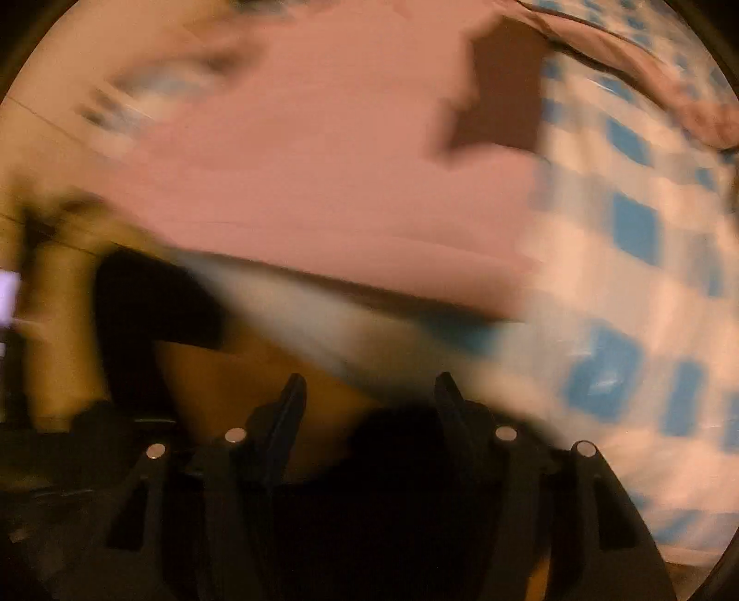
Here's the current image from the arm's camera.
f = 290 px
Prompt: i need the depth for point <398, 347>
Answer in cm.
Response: Estimated at 16.0cm.

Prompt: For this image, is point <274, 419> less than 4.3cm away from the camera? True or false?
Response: False

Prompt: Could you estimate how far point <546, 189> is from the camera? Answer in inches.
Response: The depth is 6.0in.

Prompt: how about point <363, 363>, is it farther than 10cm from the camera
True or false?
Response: True

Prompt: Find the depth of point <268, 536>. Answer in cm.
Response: It's about 4.6cm away.

